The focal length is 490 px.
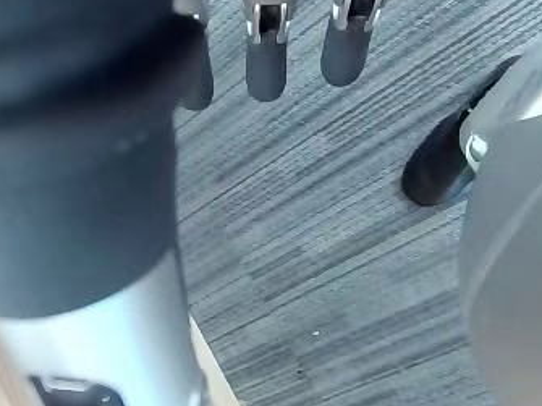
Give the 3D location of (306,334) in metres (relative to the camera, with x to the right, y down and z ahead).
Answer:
(0.046, 0.179, 0.678)

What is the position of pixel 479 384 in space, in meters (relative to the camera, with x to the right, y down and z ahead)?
(0.244, 0.215, 0.616)

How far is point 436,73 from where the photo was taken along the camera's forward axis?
586mm

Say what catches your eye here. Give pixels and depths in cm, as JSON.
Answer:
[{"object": "carpet", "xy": [387, 267], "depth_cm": 63.2}]

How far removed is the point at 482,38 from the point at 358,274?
305 mm

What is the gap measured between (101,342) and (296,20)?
62.5 cm

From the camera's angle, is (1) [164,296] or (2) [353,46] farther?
(2) [353,46]

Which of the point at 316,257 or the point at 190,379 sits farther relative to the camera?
the point at 316,257

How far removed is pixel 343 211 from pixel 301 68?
0.618 feet

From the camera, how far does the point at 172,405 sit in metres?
0.062

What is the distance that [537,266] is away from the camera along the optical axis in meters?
0.126

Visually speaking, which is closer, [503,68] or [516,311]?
[516,311]

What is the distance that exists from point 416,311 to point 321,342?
131 millimetres

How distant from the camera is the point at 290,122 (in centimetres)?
64.6

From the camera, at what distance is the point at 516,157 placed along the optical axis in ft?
0.692

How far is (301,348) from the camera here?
0.683 metres

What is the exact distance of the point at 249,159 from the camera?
2.198 ft

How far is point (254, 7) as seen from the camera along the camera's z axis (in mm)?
161
